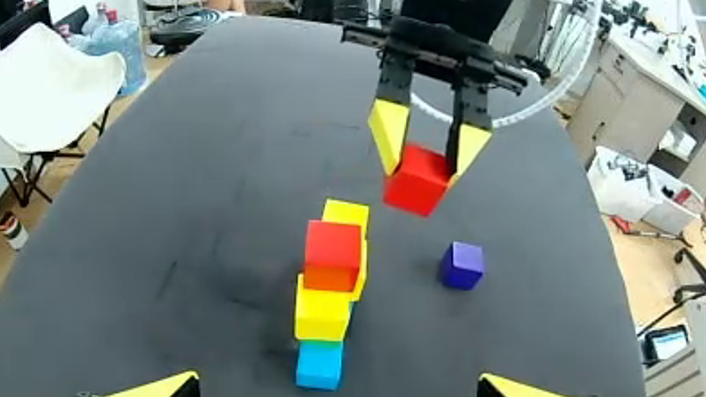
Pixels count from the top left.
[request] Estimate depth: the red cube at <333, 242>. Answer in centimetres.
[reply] Approximately 21.2 cm
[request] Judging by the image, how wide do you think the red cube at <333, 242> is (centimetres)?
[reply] Approximately 2.9 cm
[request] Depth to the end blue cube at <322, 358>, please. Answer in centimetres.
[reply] Approximately 25.7 cm
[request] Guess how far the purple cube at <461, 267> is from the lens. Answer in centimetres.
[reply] Approximately 32.3 cm
